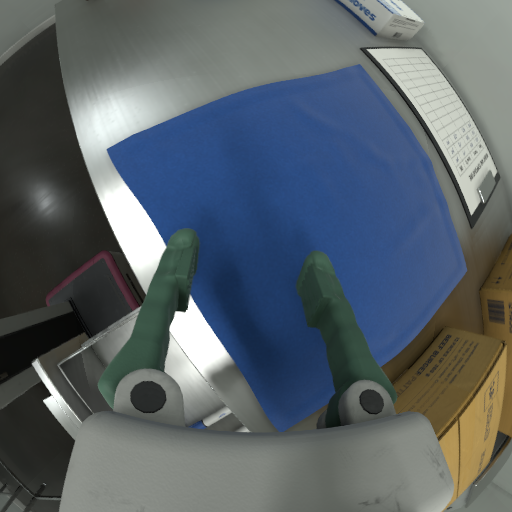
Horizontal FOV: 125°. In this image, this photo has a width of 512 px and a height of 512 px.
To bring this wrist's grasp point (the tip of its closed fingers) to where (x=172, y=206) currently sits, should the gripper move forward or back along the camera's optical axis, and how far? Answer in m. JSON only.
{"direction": "forward", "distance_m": 0.046}

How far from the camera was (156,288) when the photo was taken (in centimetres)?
8.5

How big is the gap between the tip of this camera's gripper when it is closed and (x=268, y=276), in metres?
0.060

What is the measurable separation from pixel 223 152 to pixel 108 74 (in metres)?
0.185

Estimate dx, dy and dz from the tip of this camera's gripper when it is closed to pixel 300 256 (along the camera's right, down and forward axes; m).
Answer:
(0.041, -0.004, 0.062)

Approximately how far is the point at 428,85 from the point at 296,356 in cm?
46.3

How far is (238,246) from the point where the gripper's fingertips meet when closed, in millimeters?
57

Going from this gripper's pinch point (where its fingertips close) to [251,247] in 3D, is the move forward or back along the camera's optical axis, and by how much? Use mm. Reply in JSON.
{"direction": "forward", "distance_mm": 56}

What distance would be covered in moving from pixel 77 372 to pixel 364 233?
432mm

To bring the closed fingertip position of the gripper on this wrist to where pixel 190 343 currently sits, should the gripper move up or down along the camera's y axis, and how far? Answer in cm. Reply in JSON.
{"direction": "down", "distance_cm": 7.0}

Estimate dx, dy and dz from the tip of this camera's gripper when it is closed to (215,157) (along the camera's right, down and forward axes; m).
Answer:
(-0.032, -0.089, 0.053)

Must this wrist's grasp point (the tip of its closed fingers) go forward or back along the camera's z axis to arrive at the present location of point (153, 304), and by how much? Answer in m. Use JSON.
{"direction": "back", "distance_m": 0.057}

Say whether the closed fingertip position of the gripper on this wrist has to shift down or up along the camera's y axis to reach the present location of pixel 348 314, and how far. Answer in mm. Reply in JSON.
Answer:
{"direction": "down", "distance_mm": 22}

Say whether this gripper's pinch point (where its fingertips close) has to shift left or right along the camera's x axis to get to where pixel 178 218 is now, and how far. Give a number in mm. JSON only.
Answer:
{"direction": "left", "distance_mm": 60}

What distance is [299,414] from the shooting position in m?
0.194

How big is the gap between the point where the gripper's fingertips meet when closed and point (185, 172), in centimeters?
10.6

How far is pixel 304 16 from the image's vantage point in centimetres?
21.6

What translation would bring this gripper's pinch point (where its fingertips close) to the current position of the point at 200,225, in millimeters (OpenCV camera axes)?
(-42, -29, 49)

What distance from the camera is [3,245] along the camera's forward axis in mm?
854

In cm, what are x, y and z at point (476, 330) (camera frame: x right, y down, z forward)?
(36.5, 12.3, 25.1)
